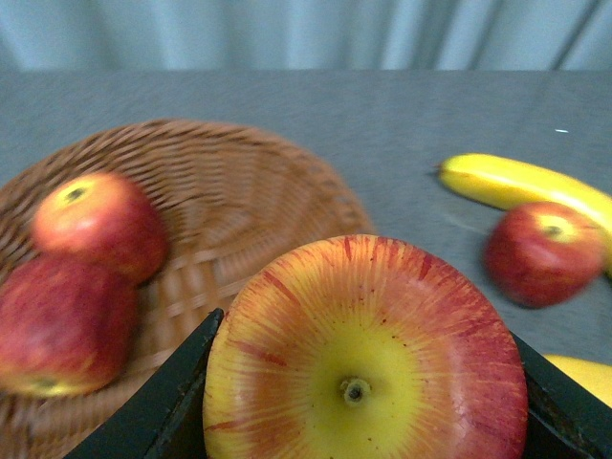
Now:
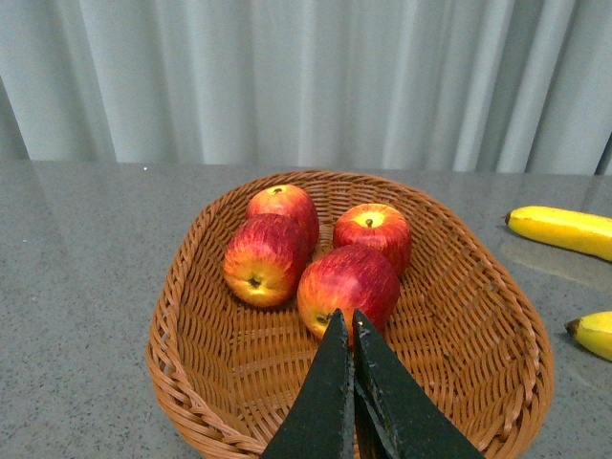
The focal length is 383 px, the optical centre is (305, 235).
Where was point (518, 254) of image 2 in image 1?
[448, 226]
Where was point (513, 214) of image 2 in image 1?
[448, 166]
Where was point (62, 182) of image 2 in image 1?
out of view
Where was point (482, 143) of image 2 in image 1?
[421, 28]
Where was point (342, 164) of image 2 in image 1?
[234, 60]
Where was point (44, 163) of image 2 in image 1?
out of view
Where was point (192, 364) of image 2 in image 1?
out of view
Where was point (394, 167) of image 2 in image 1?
[304, 65]
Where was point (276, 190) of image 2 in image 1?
[74, 194]
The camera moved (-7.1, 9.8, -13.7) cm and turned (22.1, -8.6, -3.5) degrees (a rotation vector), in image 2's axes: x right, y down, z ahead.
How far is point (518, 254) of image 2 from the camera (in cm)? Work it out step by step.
Same point in image 1: (448, 226)
Lens distortion: small
Without the rotation = (448, 226) rotated by (-22.1, 8.6, 3.5) degrees = (528, 398)
Disparity in y = 398 - 254 = 144 px
Pixels from centre = 398 - 235 = 163 px
Depth = (focal length * move down - pixels from centre * move ahead) / disparity = (383 * 9.8 - 163 * (-13.7)) / 144 = (3753.4 - (-2233.1)) / 144 = 5986.5 / 144 = 41.6 cm
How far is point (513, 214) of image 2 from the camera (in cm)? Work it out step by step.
Same point in image 1: (448, 166)
Lens distortion: small
Without the rotation = (448, 166) rotated by (-22.1, 8.6, 3.5) degrees = (520, 328)
Disparity in y = 328 - 214 = 114 px
Pixels from centre = 328 - 235 = 93 px
Depth = (focal length * move down - pixels from centre * move ahead) / disparity = (383 * 9.8 - 93 * (-13.7)) / 114 = (3753.4 - (-1274.1)) / 114 = 5027.5 / 114 = 44.1 cm
